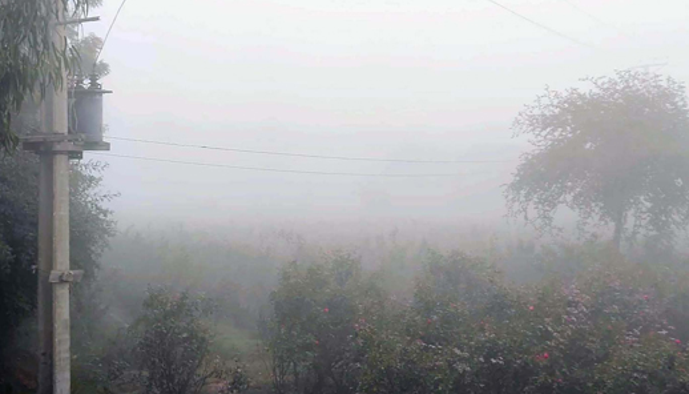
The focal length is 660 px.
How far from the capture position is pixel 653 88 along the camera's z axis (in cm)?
1806

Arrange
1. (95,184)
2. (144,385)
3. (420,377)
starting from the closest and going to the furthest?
(420,377)
(144,385)
(95,184)

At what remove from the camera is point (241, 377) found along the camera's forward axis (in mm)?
7122

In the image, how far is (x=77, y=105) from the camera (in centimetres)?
836

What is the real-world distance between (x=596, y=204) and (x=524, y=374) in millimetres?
12872

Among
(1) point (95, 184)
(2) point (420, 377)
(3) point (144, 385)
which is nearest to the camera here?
(2) point (420, 377)

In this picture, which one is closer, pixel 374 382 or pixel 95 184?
pixel 374 382

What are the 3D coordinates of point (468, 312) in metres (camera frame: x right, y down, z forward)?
(1.68, 1.55, 8.84)

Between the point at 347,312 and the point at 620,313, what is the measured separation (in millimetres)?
3864

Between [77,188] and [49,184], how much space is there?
5863 mm

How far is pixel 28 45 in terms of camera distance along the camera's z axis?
6.60 metres

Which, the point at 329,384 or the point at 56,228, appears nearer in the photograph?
the point at 56,228

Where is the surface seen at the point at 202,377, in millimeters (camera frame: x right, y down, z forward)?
(-1943, 2483, 9165)

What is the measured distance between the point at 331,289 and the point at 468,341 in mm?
2920

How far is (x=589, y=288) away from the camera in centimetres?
1009

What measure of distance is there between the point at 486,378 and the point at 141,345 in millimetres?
4543

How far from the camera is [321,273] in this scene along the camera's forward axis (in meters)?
9.89

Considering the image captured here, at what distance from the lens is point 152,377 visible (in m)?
8.74

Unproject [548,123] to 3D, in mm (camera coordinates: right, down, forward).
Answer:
(5894, -2128, 18919)

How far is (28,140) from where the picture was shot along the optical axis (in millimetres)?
7731

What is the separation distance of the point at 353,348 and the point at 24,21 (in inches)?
212

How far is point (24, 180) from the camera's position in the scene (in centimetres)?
1035

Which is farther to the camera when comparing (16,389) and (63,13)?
(16,389)
